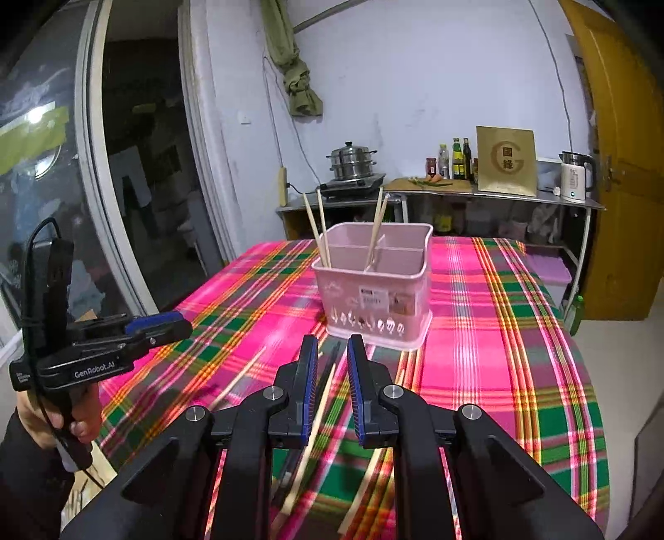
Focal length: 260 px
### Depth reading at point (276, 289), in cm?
The depth of point (276, 289) is 53.1 cm.

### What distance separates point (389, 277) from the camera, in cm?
The estimated depth of point (389, 277) from the camera is 27.8 cm.

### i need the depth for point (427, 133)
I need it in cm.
In camera coordinates, point (427, 133) has a depth of 130.5 cm.

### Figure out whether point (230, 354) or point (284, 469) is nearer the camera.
In this photo, of point (284, 469) and point (230, 354), the one closer to the camera is point (284, 469).

